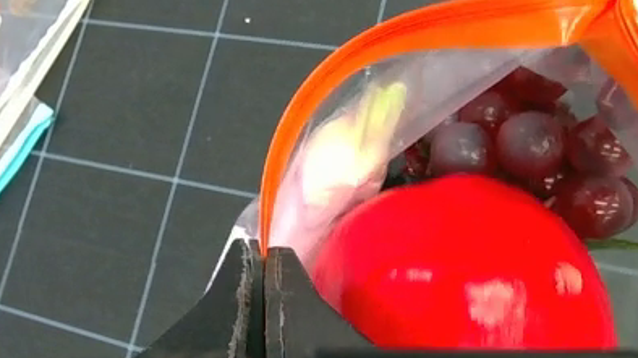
Would sliding the grapes at 536,149 rightward in the image start closing the horizontal gap to the zipper at 407,34?
[A] no
[B] yes
Answer: [A]
Moving a pointer rightward across the image, is the zipper at 407,34 reached after the grapes at 536,149?
[A] no
[B] yes
Answer: [A]
In OpenGL-style texture coordinates with v = 0 at the bottom of the image, which has the smaller v, the apple at 463,259 or the zipper at 407,34?
[A] the apple
[B] the zipper
Answer: [A]
